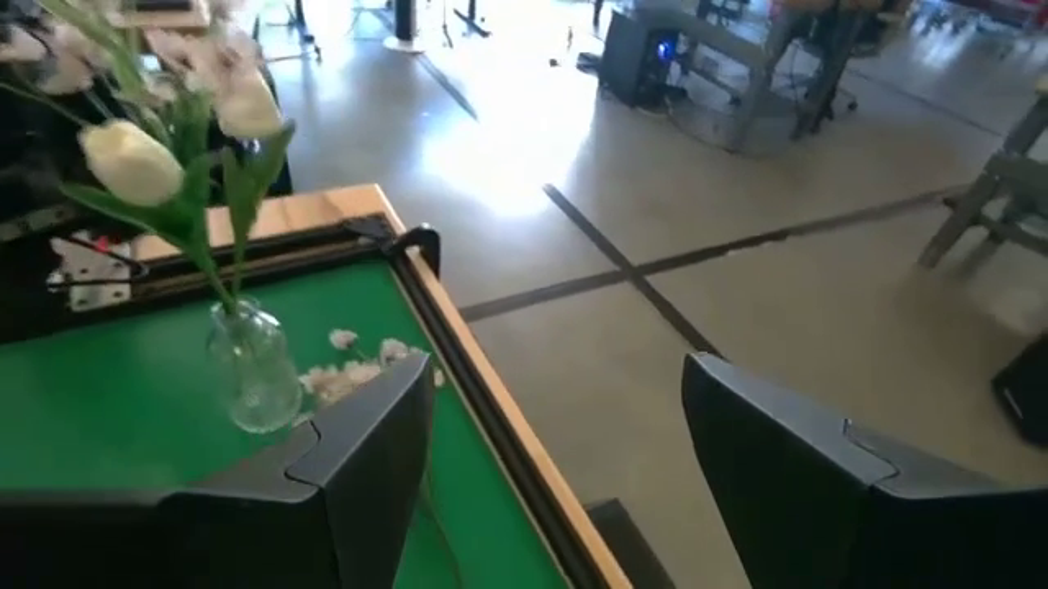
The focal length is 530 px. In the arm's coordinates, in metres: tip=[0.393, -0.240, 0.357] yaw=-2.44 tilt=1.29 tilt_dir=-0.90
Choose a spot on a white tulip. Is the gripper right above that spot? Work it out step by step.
White tulip: pixel (131, 159)
Spot straight below the gripper: below the picture
Gap right in the picture ~ -0.194 m
Gap up in the picture ~ 0.161 m
Picture right, in the arm's axes = (cos(yaw), sin(yaw)) = (cos(-2.44), sin(-2.44)) = (-0.764, -0.645)
Picture up, in the arm's axes = (-sin(yaw), cos(yaw)) = (0.645, -0.764)
Move = gap right * picture right + gap up * picture up = -0.194 * (-0.764, -0.645) + 0.161 * (0.645, -0.764) = (0.252, 0.002) m
New position = tip + move = (0.393, -0.240) + (0.252, 0.002) = (0.645, -0.238) m
Distance to move = sqrt(0.252**2 + 0.002**2) = 0.252 m
Lined up (within 0.02 m)? 0.252 >= 0.02, so no
